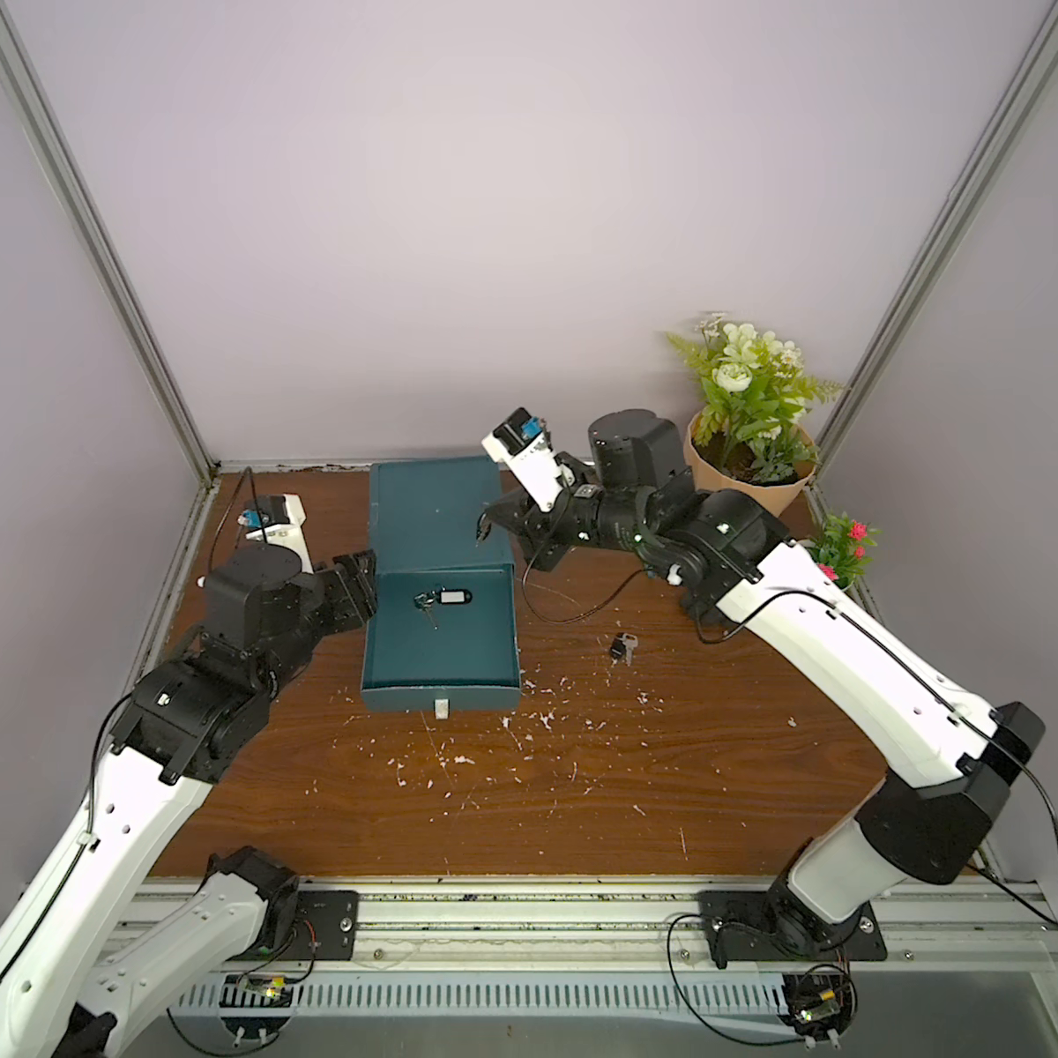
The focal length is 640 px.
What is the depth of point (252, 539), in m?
0.580
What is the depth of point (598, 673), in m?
0.961
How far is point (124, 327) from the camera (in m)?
0.996
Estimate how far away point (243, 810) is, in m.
0.845
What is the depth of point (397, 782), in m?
0.860
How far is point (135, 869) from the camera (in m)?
0.427
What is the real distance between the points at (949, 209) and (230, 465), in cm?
125.4
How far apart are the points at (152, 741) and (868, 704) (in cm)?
49.7
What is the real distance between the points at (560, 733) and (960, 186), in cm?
91.7
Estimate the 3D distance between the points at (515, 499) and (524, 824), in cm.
46.1
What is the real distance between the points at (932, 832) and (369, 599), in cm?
46.8
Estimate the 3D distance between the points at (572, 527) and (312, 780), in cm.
54.2
